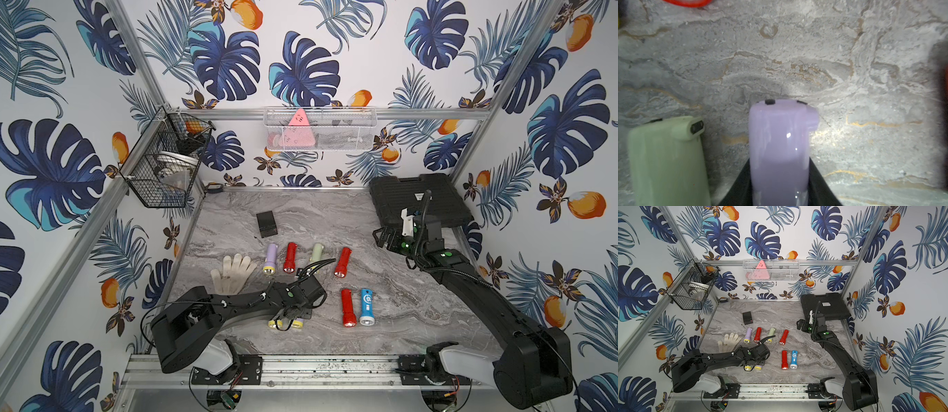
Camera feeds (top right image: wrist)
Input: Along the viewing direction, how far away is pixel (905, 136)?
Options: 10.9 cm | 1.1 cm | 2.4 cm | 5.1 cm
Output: 10.9 cm
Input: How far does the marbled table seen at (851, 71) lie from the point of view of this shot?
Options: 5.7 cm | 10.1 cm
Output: 10.1 cm
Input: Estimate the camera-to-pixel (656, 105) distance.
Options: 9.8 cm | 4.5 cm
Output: 9.8 cm
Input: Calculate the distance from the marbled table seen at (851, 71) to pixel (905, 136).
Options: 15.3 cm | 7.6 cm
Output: 7.6 cm
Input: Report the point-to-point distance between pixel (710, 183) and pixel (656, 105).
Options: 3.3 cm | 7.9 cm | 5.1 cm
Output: 7.9 cm
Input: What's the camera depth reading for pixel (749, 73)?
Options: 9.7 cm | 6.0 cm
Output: 9.7 cm
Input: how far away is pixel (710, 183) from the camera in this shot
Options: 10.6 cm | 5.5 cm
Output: 10.6 cm
